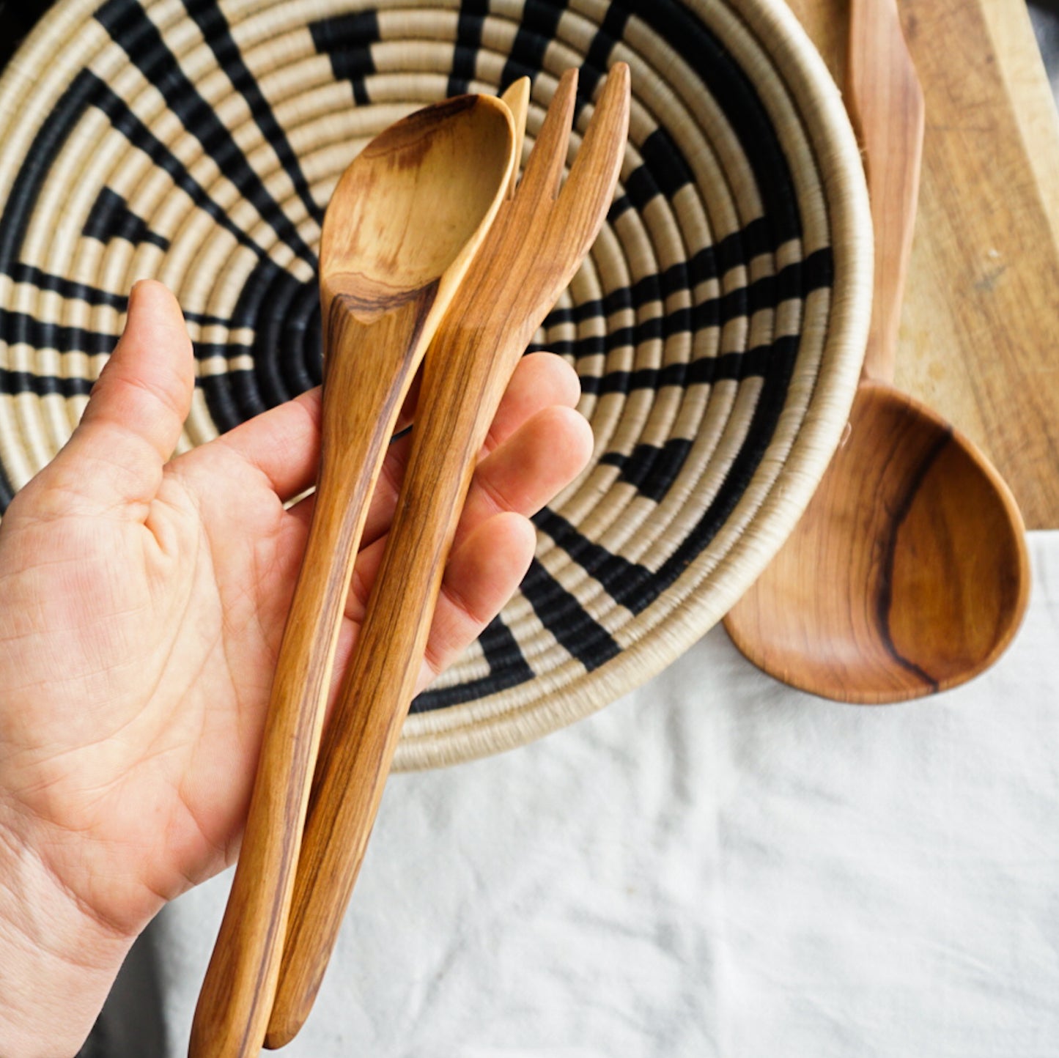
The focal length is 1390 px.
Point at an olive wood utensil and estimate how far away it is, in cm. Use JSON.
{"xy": [437, 501], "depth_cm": 37.9}
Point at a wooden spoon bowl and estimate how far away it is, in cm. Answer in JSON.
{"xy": [892, 566], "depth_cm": 50.4}
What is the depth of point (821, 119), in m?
0.433
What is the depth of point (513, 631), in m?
0.472
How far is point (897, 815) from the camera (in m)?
0.487
